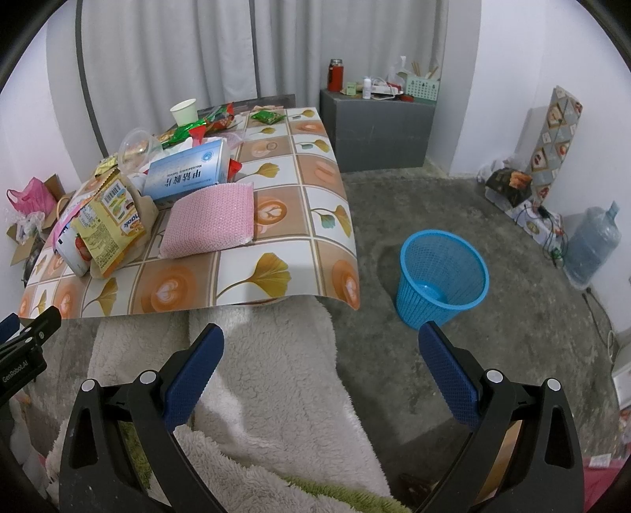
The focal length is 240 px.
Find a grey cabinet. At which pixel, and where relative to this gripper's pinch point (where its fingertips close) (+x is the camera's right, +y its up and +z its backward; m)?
(374,130), offset (0.245, 0.660, -0.912)

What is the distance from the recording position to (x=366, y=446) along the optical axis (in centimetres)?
16.4

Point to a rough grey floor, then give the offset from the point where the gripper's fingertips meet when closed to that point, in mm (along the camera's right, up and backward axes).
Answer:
(493, 347), offset (544, -249, -471)

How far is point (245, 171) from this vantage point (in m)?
0.330

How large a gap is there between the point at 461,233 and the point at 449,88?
2.663 feet

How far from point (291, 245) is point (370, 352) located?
505 millimetres

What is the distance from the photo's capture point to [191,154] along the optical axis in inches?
10.17

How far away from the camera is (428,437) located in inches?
18.11

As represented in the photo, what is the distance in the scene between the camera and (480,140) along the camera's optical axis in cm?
105.6

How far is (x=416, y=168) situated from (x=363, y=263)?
2.644 feet

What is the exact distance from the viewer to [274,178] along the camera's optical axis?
31.3 centimetres

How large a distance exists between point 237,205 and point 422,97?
1.242 metres

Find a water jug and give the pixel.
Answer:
(591,240)

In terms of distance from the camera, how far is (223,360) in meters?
0.182

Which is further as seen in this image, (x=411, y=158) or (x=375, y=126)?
(x=411, y=158)

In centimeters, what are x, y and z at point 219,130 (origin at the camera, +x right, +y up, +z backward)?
(-24.1, 29.7, -46.6)

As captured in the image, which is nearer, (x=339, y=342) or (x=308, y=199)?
(x=308, y=199)

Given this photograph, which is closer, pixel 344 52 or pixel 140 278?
pixel 140 278

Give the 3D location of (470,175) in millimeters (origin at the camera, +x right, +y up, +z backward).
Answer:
(916, 524, -1246)

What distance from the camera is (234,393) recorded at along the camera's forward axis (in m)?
0.165
